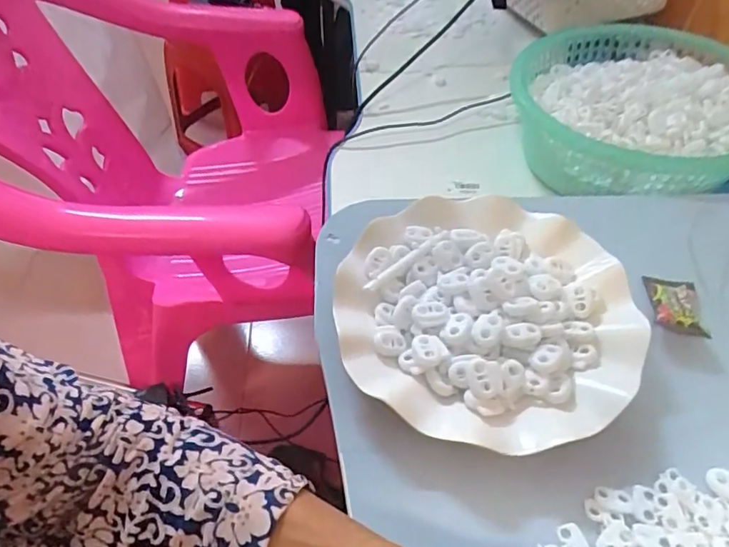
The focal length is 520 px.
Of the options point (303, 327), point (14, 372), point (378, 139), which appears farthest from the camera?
point (303, 327)

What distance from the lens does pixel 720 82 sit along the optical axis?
20.51 inches

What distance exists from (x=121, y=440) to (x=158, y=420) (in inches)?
0.83

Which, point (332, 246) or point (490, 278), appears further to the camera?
point (332, 246)

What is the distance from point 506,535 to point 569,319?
0.13 metres

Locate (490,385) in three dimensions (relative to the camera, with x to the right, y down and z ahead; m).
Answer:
(0.068, 0.061, 0.289)

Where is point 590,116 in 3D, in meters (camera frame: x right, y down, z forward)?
(0.215, -0.150, 0.514)

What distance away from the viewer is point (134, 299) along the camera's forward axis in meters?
0.98

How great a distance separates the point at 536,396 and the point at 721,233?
0.710ft

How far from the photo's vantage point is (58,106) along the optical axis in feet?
2.59

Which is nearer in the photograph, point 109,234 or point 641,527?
point 641,527

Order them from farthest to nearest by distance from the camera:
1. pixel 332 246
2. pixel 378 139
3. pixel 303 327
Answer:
pixel 303 327 > pixel 378 139 > pixel 332 246

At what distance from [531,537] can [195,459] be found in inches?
6.81

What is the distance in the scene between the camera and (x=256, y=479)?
0.25m

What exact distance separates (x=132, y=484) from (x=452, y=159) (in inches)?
19.30

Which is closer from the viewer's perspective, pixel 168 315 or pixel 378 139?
pixel 378 139

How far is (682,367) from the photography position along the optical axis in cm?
32.8

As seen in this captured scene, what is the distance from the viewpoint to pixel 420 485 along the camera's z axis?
279 millimetres

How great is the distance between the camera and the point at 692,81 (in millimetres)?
532

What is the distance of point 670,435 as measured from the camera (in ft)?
0.98

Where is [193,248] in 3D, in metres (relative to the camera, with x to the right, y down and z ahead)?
(-0.185, -0.027, 0.555)

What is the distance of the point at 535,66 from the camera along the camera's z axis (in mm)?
565

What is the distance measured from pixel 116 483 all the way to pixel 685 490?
29.3 cm
